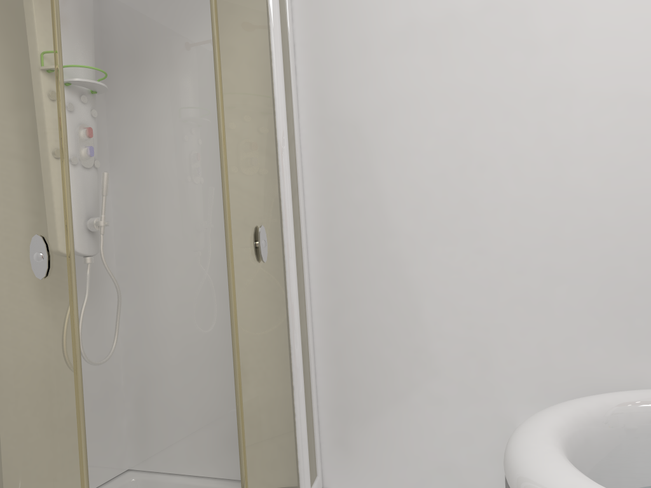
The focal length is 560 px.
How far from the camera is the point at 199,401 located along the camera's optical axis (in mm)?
2184

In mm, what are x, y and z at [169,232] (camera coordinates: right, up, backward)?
(-615, 46, -2221)

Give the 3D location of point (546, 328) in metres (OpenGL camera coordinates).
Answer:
(0.68, -0.26, -1.74)

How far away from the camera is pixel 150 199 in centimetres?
225

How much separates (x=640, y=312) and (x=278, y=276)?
108 cm

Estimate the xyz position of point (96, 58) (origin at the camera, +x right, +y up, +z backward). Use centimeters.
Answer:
(-93, 76, -229)

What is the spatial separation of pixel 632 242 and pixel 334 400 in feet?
3.58

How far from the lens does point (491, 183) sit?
1.80m

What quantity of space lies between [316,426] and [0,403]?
100 centimetres

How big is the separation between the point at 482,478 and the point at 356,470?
428 millimetres

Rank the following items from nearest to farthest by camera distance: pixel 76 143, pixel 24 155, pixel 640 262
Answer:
pixel 24 155 < pixel 640 262 < pixel 76 143

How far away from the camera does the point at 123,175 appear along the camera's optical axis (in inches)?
90.5

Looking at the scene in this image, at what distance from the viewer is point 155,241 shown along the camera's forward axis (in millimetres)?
2246

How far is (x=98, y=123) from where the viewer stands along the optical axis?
2276 mm

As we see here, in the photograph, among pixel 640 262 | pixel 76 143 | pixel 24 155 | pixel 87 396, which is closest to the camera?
pixel 24 155

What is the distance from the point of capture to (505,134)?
1777mm

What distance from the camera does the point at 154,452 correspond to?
227 centimetres

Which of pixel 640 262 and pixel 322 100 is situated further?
pixel 322 100

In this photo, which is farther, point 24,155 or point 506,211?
point 506,211

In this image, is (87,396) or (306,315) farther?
(87,396)

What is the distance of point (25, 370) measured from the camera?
1366mm

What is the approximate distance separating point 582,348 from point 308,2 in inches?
58.2

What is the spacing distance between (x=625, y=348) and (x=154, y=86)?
6.26ft
